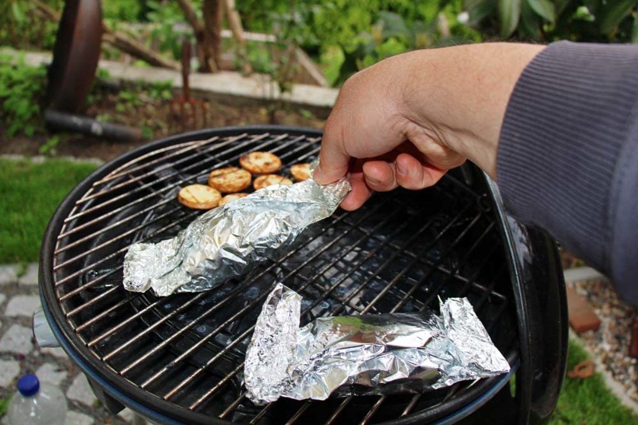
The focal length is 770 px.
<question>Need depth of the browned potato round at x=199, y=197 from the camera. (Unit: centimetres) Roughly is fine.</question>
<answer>91cm</answer>
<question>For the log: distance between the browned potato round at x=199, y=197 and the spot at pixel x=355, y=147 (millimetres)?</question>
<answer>231mm</answer>
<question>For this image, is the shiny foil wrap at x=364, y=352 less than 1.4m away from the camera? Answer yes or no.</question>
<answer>Yes</answer>
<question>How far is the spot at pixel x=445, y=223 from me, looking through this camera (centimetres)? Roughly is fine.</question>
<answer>94cm</answer>
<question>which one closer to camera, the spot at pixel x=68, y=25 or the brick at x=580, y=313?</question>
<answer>The brick at x=580, y=313</answer>
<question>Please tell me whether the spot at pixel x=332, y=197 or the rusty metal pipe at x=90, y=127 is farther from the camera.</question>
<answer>The rusty metal pipe at x=90, y=127</answer>
